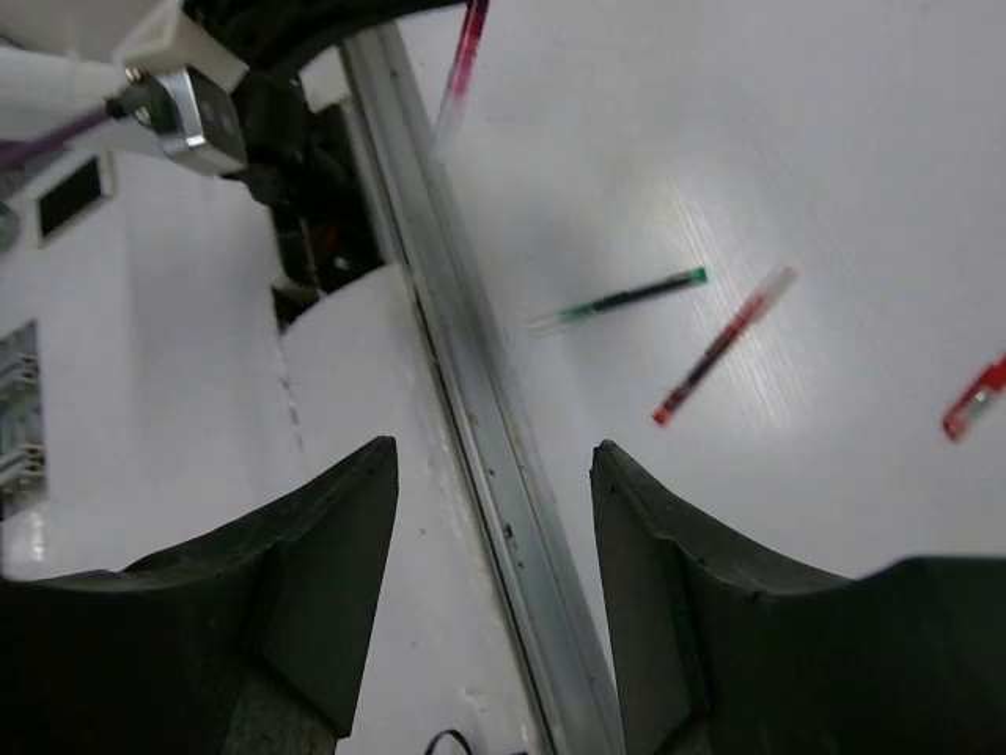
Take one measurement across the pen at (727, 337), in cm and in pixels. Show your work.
Real size ~ 14.2 cm
Endpoints: (653, 420), (790, 268)
Size in the image = sqrt((790 - 653)**2 + (420 - 268)**2) = 205 px
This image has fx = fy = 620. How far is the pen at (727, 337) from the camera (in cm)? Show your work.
Distance = focal length * real size / size in the image = 620 * 14.2 / 205 = 42.9 cm
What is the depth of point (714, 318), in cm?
44.2
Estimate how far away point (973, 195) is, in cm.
39.2
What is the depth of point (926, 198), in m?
0.402
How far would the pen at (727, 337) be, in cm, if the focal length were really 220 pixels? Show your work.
Distance = focal length * real size / size in the image = 220 * 14.2 / 205 = 15.2 cm
